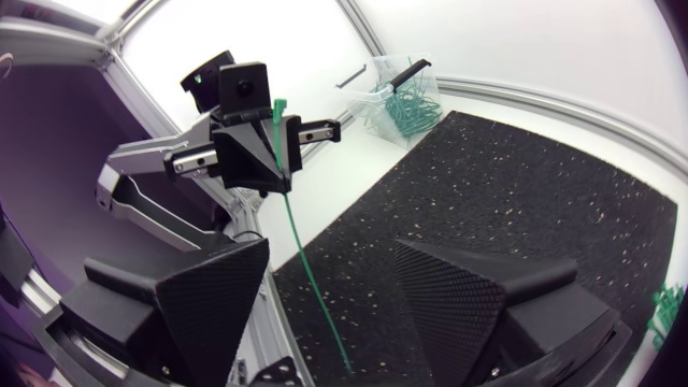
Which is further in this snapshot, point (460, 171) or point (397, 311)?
point (460, 171)

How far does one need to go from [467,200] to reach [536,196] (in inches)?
4.91

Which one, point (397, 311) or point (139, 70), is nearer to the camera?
point (397, 311)

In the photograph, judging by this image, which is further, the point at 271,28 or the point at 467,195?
the point at 271,28

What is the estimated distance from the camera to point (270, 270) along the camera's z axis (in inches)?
20.64

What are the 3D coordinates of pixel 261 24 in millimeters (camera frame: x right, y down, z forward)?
(-228, -497, 633)

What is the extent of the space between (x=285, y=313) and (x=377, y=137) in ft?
1.678

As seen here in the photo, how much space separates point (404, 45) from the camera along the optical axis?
2.257 ft

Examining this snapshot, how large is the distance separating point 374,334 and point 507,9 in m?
0.641

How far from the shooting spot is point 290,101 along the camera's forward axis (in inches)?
30.43

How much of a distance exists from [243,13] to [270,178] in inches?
28.72

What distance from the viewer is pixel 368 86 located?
729 mm

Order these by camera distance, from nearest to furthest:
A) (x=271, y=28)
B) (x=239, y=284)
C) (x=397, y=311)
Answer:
1. (x=239, y=284)
2. (x=397, y=311)
3. (x=271, y=28)

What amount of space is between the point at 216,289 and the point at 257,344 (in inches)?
16.23

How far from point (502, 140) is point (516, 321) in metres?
0.478

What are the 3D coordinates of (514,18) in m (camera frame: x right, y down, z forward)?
(0.367, -0.331, 0.308)

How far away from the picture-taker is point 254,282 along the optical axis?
0.095m

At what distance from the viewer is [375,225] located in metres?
0.451

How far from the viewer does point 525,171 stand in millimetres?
323

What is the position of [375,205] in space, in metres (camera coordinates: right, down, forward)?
(0.084, 0.049, 0.486)

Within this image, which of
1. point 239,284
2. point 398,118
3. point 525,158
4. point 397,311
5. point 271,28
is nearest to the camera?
point 239,284

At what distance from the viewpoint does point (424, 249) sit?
0.084m

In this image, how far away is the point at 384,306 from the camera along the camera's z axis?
12.75 inches
